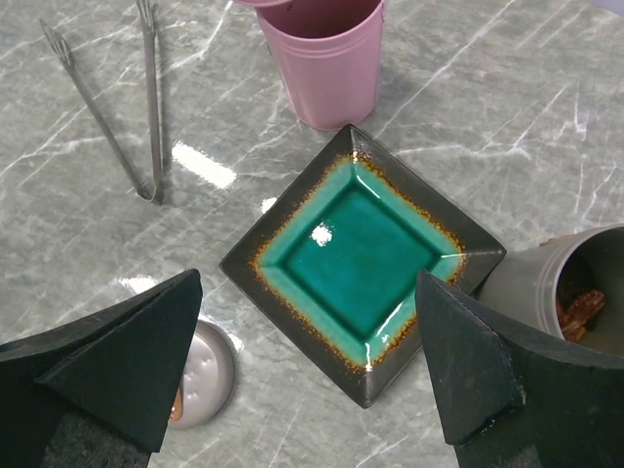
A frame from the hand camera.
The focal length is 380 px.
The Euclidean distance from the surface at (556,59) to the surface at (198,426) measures 55 cm.
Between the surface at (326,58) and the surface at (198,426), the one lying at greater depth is the surface at (198,426).
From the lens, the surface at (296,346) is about 40 cm away.
